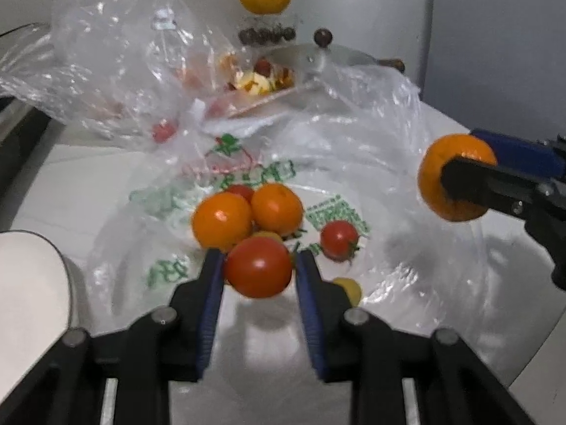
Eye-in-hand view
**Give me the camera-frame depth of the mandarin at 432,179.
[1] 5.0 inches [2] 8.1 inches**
[1] 5.0 inches

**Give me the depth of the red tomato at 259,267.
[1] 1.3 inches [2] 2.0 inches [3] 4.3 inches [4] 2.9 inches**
[3] 4.3 inches

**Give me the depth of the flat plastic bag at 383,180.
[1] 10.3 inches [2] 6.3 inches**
[1] 10.3 inches

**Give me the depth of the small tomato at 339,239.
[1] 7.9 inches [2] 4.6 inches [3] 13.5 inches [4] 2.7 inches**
[1] 7.9 inches

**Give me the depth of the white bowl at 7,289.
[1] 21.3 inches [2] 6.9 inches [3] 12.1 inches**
[2] 6.9 inches

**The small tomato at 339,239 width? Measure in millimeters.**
28 millimeters

